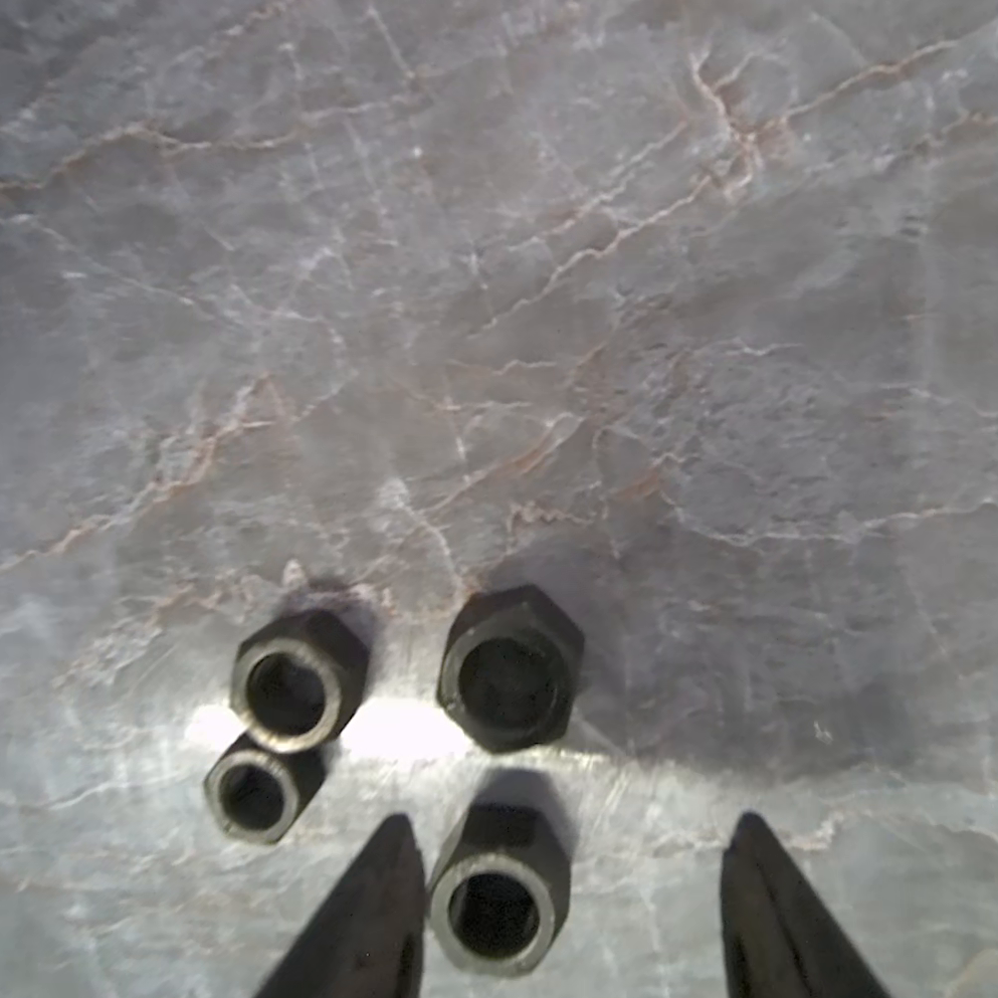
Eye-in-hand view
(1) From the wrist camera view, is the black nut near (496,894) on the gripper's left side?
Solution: yes
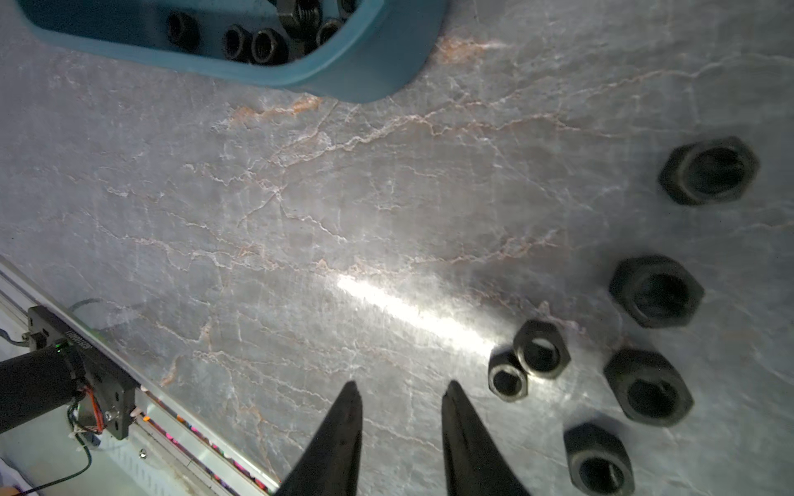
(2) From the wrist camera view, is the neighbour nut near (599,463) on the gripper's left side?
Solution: no
